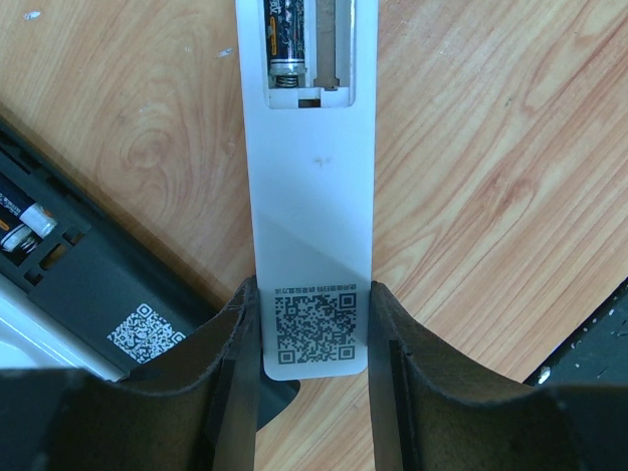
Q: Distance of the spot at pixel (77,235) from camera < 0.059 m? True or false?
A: False
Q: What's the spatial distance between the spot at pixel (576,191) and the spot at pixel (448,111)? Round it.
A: From the spot at pixel (576,191) to the spot at pixel (448,111) it is 0.05 m.
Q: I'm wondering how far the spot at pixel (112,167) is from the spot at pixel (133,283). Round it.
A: Measured point to point, the spot at pixel (133,283) and the spot at pixel (112,167) are 0.04 m apart.
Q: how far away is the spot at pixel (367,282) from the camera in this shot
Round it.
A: Along the camera's viewing axis, the spot at pixel (367,282) is 0.13 m out.
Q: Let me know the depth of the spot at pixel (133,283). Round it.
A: The depth of the spot at pixel (133,283) is 0.14 m.
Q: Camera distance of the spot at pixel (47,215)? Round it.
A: The spot at pixel (47,215) lies at roughly 0.13 m from the camera.
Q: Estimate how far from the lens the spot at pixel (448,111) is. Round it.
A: The spot at pixel (448,111) appears at a camera distance of 0.14 m.
